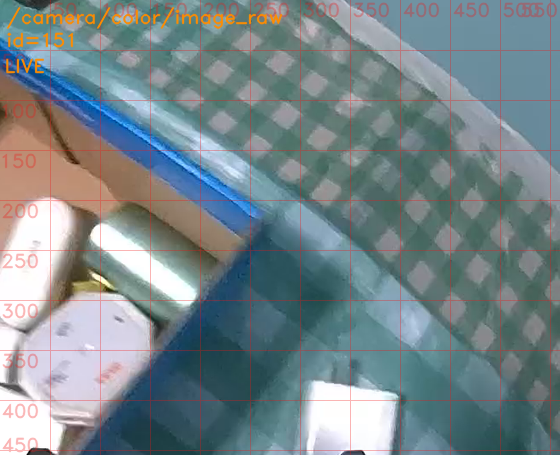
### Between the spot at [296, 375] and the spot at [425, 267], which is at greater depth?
The spot at [425, 267].

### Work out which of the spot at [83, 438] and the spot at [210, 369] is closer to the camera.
The spot at [83, 438].

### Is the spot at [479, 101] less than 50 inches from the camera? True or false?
True.

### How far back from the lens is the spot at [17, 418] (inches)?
8.8 inches.

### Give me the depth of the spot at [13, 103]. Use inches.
10.6 inches.

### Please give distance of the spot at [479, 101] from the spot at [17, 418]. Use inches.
27.3 inches.

